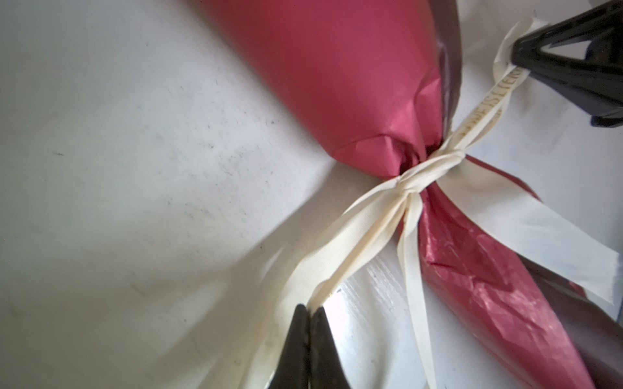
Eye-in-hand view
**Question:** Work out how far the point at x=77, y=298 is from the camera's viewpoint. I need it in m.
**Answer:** 0.09

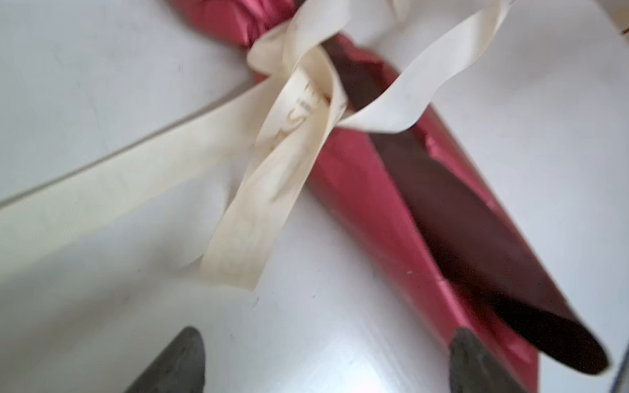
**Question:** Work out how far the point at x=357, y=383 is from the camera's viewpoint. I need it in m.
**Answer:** 0.19

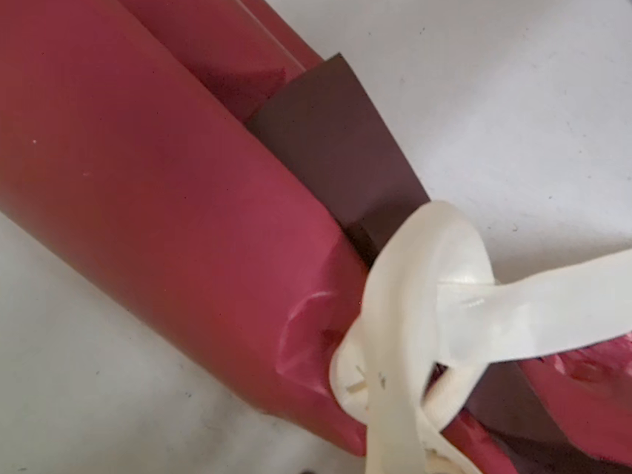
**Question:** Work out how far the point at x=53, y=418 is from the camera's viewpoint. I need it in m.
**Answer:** 0.20

